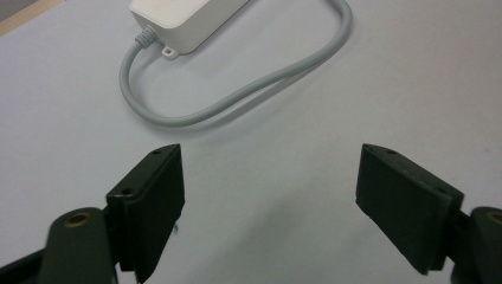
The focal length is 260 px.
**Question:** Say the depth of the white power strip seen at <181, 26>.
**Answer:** It's about 7.9in away.

